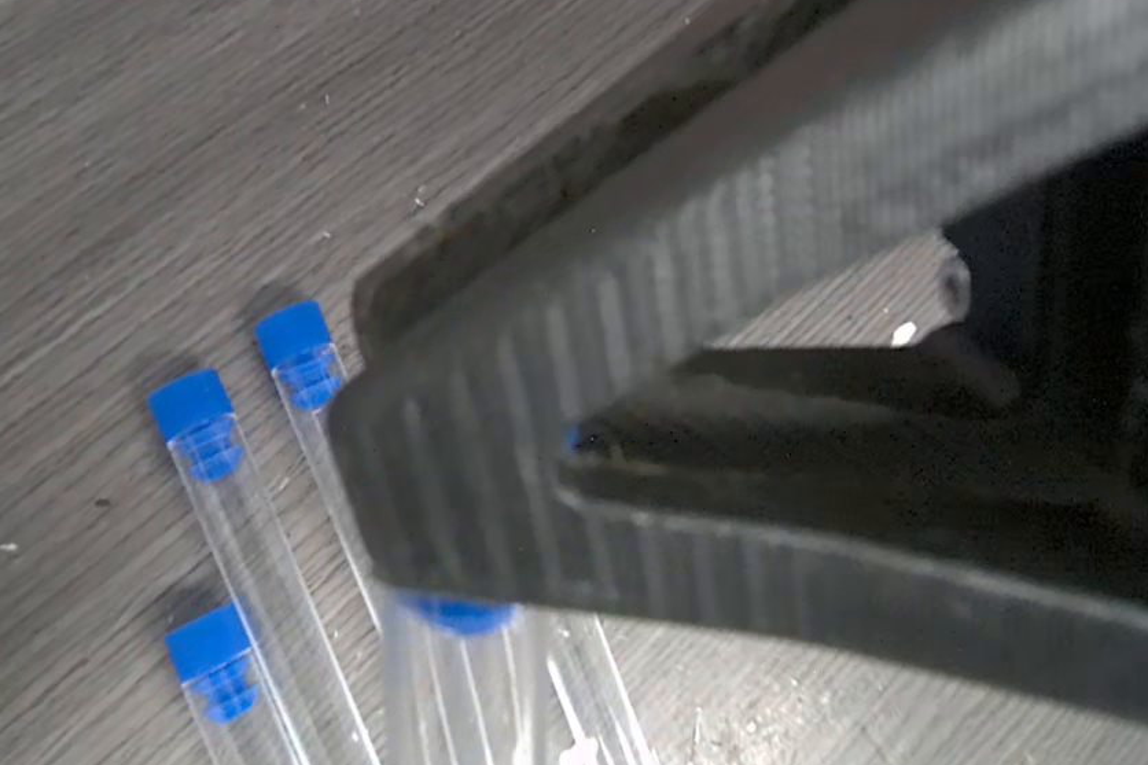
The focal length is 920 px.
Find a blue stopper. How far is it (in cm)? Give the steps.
Pixel: (195, 416)
Endpoints: (176, 379), (227, 475)
Span in pixels = sqrt((227 - 176)^2 + (475 - 379)^2) = 109 px
Actual span: about 2.2 cm
Distance from the camera = focal length * actual span / span in pixels = 920 * 2.2 / 109 = 18.6 cm
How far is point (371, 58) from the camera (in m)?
0.227
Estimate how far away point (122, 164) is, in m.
0.209
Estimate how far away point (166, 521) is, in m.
0.199
